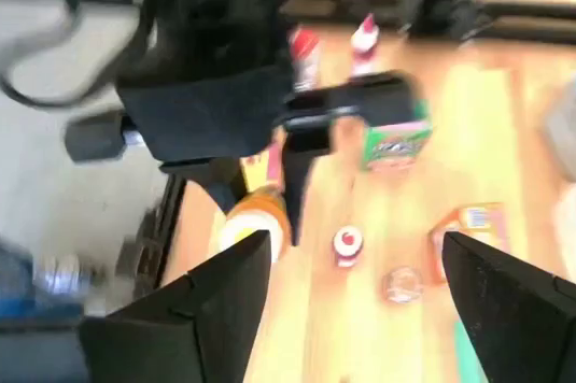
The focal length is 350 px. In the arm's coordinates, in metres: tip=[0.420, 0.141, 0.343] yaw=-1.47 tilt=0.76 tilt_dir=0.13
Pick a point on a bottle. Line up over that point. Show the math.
Bottle: pixel (364, 39)
Going straight down, the gripper lands at: (342, 314)
Error right in the picture ≈ 0.031 m
Error up in the picture ≈ 0.340 m
Picture right, in the arm's axes = (cos(yaw), sin(yaw)) = (cos(-1.47), sin(-1.47)) = (0.101, -0.995)
Picture up, in the arm's axes = (-sin(yaw), cos(yaw)) = (0.995, 0.101)
Move = error right · picture right + error up · picture up = 0.031 · (0.101, -0.995) + 0.340 · (0.995, 0.101) = (0.341, 0.003) m
New position = tip + move = (0.420, 0.141) + (0.341, 0.003) = (0.761, 0.144) m
Distance to move = √(0.341² + 0.003²) = 0.341 m
Lined up already (within 0.02 m)? 0.341 ≥ 0.02, so no
